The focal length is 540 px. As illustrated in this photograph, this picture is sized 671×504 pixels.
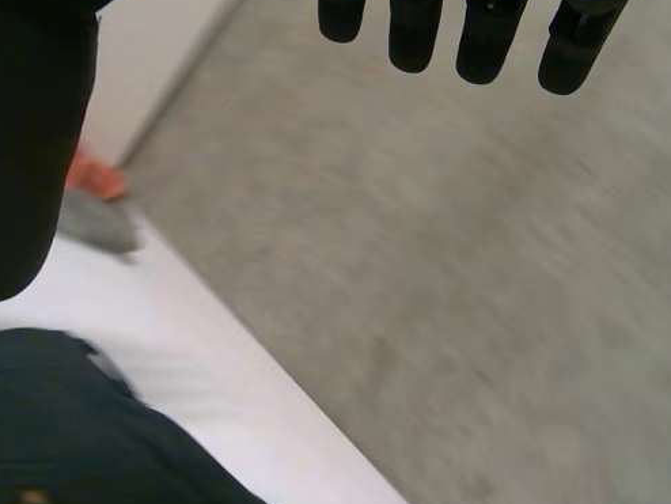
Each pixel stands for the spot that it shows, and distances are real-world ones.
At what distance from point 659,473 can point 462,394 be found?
0.655ft

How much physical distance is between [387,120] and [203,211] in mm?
328

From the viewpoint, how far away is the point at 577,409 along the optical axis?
22.27 inches

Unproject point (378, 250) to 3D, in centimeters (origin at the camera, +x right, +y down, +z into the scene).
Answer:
(5.5, -0.2, 70.6)

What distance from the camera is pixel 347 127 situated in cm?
76.9

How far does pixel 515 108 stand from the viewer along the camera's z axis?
0.666m

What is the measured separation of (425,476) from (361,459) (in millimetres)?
76

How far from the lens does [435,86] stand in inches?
28.39

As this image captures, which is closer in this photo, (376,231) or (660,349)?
(660,349)

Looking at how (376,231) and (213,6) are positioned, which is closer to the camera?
(376,231)

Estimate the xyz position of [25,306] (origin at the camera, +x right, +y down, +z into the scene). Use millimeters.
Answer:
(-258, 45, 433)

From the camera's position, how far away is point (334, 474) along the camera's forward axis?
0.547 m

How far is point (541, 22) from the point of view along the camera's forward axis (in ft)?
2.215

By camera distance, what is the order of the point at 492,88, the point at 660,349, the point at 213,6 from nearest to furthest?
1. the point at 660,349
2. the point at 492,88
3. the point at 213,6

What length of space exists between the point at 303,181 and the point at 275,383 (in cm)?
29.4

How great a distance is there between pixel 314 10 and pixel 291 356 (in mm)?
537

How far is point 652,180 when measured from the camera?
1.913 feet

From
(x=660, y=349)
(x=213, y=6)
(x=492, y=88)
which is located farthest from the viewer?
(x=213, y=6)

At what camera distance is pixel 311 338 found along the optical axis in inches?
28.34

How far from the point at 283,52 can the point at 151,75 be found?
233 millimetres

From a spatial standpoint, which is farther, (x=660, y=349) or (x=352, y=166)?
(x=352, y=166)

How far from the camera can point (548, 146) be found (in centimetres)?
63.9

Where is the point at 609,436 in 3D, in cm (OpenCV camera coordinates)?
(27.7, 18.8, 54.8)
